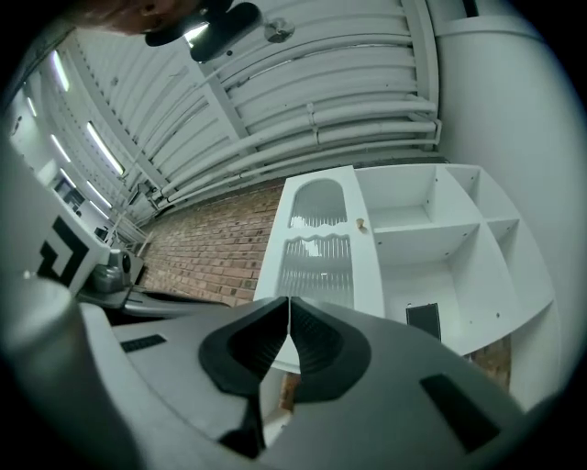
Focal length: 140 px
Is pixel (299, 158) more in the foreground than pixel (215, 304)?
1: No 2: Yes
1
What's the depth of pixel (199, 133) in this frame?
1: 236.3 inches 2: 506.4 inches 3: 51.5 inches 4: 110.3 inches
3
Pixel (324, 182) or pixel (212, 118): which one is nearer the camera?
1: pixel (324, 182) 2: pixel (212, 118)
1
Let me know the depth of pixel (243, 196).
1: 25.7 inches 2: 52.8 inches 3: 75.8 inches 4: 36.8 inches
2
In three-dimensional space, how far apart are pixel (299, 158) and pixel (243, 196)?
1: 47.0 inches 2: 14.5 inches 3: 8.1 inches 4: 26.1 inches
4
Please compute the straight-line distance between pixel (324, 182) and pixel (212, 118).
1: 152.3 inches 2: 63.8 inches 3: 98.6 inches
2
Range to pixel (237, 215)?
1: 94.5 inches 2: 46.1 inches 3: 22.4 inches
2
